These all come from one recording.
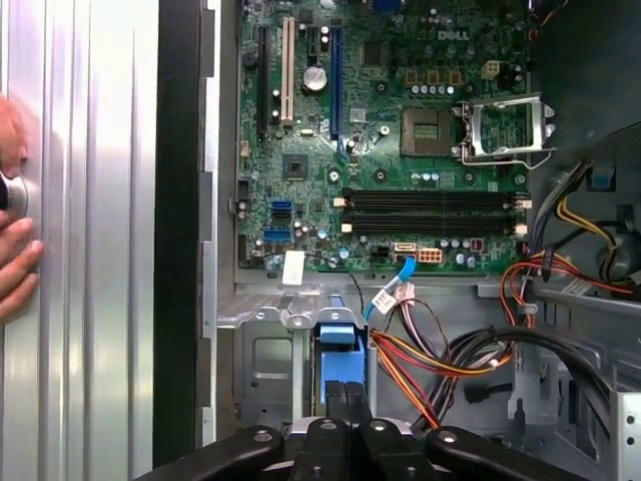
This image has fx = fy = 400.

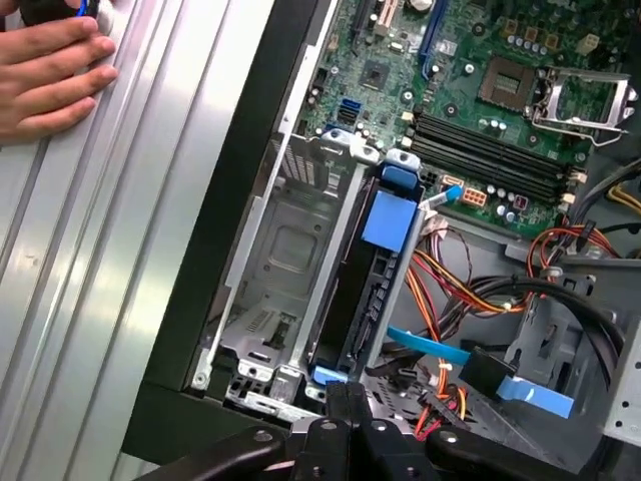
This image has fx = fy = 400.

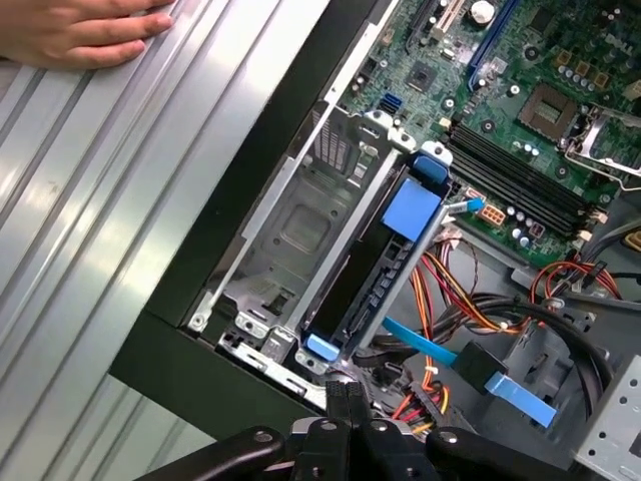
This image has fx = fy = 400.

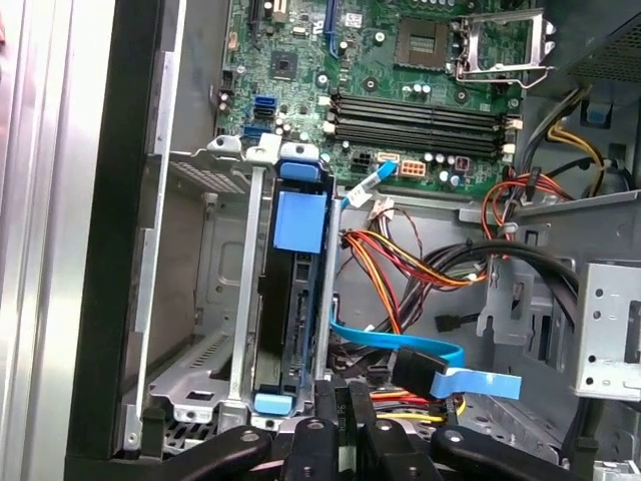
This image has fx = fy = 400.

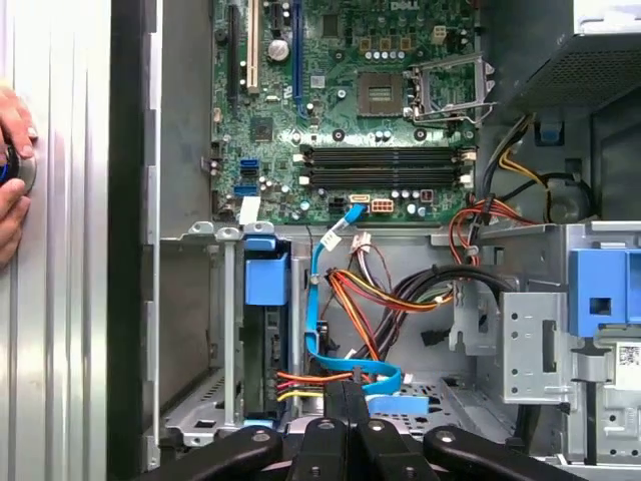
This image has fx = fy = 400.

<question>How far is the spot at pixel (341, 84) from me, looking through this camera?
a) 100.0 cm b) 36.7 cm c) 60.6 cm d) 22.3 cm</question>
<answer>b</answer>
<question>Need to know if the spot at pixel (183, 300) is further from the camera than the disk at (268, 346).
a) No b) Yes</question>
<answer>b</answer>
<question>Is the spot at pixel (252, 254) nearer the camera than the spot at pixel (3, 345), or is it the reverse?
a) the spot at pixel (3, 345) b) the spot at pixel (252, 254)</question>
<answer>b</answer>
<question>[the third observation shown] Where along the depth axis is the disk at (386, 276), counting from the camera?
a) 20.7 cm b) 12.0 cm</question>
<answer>a</answer>
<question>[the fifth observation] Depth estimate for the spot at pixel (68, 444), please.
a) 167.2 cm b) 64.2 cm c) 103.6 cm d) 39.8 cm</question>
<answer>d</answer>
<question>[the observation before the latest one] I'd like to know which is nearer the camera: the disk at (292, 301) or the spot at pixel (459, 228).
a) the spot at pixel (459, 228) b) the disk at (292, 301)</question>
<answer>b</answer>
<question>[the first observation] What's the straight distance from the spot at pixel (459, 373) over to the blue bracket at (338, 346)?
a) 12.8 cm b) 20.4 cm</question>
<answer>a</answer>
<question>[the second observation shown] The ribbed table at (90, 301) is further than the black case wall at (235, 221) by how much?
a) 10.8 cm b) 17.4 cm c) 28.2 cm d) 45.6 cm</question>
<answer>b</answer>
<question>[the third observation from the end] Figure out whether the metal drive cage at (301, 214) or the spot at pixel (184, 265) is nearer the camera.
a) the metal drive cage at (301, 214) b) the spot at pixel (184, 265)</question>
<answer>b</answer>
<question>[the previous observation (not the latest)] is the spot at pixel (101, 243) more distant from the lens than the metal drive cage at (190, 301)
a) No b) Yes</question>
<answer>a</answer>
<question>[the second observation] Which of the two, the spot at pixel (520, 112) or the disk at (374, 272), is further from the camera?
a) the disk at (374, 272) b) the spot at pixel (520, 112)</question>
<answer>b</answer>
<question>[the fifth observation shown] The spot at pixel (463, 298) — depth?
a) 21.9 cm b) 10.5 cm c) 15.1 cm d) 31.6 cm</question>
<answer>d</answer>
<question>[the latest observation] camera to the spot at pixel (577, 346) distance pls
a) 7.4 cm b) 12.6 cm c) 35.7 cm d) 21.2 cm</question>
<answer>d</answer>
